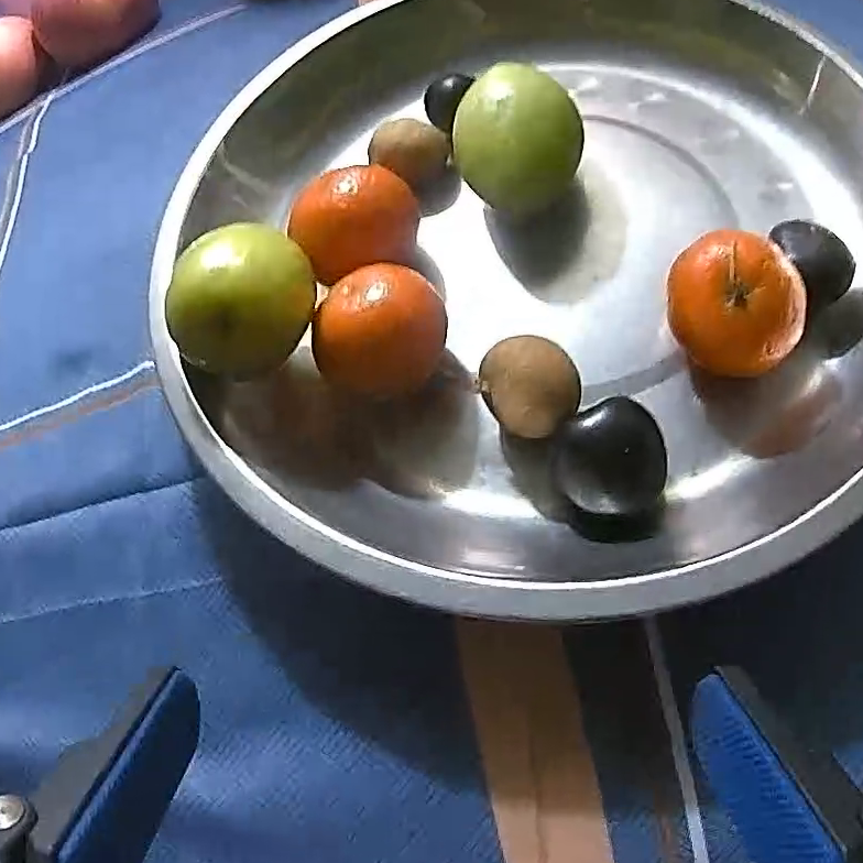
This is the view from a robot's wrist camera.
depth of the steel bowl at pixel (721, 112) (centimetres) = 18.9
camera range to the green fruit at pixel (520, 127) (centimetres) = 16.5
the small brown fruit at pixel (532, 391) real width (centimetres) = 2.2
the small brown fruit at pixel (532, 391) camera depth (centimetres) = 15.3
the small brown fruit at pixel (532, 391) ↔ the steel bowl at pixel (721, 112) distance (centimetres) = 13.4
